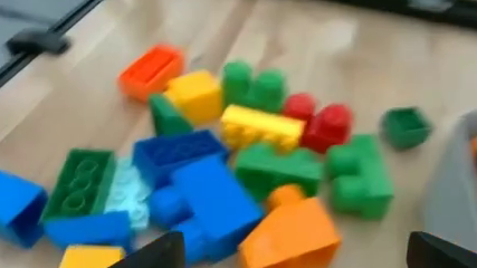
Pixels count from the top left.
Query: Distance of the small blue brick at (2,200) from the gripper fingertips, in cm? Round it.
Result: 21 cm
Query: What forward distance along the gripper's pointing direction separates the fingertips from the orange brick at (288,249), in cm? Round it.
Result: 9 cm
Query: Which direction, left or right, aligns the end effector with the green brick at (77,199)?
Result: left
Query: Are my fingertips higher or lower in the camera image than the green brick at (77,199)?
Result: lower
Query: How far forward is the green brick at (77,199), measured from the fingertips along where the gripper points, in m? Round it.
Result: 0.13 m
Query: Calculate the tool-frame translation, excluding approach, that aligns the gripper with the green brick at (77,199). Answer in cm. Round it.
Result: 14 cm left, 4 cm down
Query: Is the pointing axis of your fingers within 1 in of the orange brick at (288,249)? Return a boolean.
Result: false
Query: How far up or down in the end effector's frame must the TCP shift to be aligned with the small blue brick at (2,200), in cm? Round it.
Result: 3 cm down
